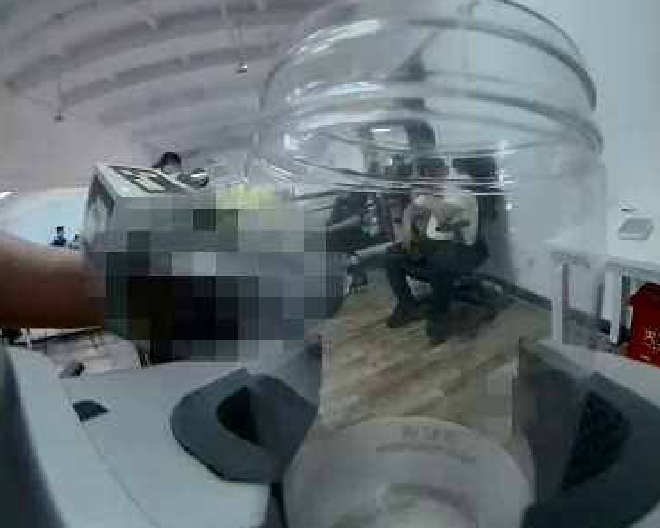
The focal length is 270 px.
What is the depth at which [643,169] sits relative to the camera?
57.5 cm

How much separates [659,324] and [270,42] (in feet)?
15.480

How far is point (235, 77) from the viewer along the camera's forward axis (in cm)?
390.5

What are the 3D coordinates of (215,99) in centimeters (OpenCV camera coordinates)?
(-226.1, -280.8, 444.3)

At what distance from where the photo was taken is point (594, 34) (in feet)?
1.664

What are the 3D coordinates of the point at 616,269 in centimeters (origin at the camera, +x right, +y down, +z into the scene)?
(78.8, 6.7, 49.8)

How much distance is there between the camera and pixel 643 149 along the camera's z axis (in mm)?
541

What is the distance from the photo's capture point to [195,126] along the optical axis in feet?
16.276

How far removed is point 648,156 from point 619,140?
0.154 meters

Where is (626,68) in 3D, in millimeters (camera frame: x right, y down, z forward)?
(1150, -749, 454)

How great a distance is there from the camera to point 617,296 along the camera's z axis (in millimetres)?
859

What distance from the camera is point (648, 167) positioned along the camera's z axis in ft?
1.797

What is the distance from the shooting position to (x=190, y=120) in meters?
4.797

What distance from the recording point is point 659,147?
0.469 meters
